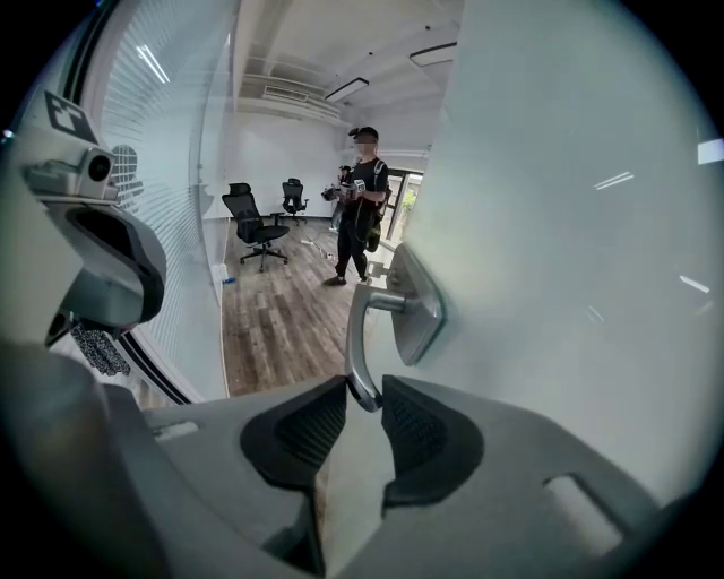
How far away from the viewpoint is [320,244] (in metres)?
2.92

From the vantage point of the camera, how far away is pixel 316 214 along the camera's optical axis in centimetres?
414.4

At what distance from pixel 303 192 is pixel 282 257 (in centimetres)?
245.4

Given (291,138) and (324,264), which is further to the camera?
(291,138)

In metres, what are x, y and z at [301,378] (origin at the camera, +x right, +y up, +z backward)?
(-0.424, -0.601, -1.048)

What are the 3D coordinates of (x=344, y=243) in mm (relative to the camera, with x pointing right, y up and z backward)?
(-210, 499, -1802)

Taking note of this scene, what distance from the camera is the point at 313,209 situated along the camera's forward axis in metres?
4.04

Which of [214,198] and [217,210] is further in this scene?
[217,210]

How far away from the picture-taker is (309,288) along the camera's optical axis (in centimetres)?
184.9

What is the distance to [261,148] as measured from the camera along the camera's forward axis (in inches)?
104.04

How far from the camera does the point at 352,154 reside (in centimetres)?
353.0

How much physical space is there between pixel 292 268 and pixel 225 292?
85.0 cm

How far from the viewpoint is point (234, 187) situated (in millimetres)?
1625

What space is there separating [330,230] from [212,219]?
2.53 m

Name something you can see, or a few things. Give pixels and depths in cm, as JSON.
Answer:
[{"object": "lever handle", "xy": [358, 322], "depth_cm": 12.4}]

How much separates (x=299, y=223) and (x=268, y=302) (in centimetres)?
276.0

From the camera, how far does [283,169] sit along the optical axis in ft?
10.23

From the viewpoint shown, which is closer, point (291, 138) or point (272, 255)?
point (272, 255)
